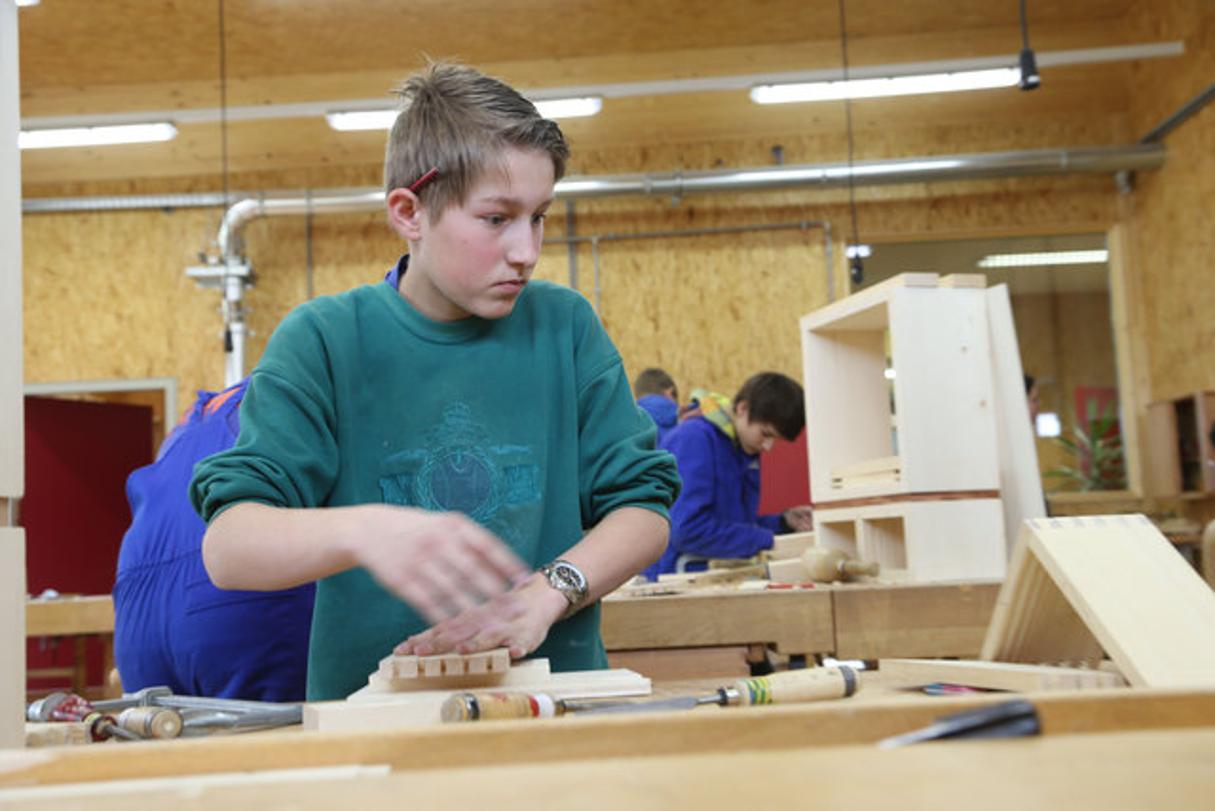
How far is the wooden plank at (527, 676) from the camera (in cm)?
118.3
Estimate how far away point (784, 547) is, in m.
4.68
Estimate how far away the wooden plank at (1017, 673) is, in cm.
134.4
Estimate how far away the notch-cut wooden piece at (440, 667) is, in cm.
125.8
